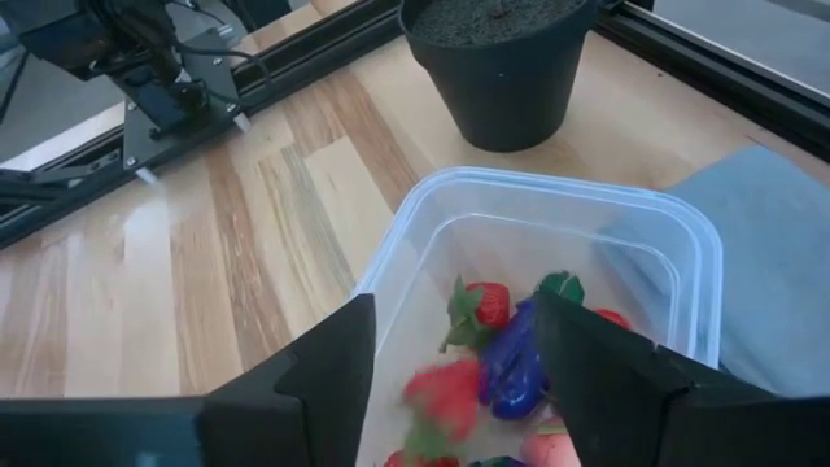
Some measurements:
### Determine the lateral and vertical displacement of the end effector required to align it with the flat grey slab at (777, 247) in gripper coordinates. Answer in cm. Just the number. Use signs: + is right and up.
16.3, -2.0

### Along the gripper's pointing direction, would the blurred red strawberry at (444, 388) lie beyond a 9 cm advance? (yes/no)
No

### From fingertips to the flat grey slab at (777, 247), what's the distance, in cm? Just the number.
18.8

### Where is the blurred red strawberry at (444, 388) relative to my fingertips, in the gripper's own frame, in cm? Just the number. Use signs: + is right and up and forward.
0.2, -8.0, 6.3

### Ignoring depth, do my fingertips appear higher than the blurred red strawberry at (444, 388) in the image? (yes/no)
Yes

